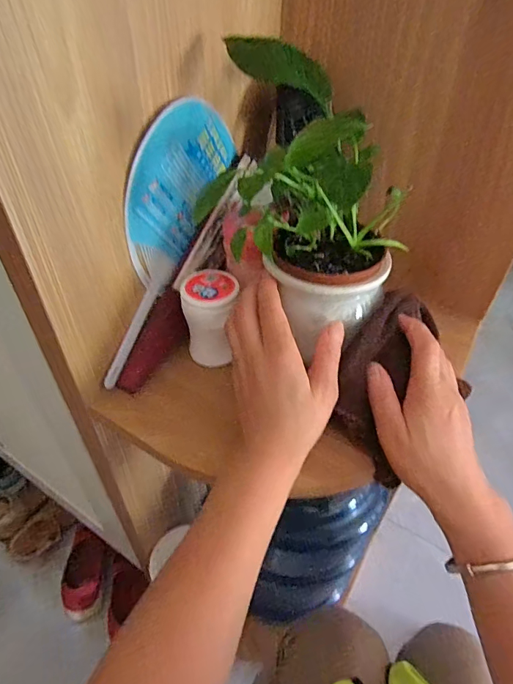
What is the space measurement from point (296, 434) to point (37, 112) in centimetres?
26.4

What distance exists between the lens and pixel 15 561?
87.1cm

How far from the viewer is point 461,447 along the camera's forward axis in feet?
1.017

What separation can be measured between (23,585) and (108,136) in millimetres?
956

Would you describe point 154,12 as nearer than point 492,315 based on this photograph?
Yes

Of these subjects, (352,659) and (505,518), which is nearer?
(505,518)

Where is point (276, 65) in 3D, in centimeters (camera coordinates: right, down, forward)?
(1.5, -21.0, 31.3)

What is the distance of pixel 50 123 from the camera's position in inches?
9.90

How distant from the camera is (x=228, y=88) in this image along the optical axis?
0.379 meters

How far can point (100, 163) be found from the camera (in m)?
0.292

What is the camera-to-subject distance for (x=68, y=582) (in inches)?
31.49

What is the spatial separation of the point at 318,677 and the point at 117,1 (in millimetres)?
594

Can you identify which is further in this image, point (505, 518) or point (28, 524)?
point (28, 524)

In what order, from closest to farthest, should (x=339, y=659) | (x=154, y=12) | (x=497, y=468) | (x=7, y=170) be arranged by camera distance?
(x=7, y=170)
(x=154, y=12)
(x=339, y=659)
(x=497, y=468)

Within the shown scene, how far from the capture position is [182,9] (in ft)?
1.005

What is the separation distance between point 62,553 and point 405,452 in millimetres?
929

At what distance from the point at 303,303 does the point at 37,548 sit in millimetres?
910

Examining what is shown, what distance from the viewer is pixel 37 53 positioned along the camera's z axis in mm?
232

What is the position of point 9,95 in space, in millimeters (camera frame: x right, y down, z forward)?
(-138, -138, 227)

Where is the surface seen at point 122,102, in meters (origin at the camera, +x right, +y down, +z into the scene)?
(-0.095, -0.169, 0.289)

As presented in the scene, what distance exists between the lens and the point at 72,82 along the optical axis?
0.837 feet

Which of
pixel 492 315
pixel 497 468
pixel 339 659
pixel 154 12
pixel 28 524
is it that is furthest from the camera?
pixel 492 315

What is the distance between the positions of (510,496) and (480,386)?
0.300 metres
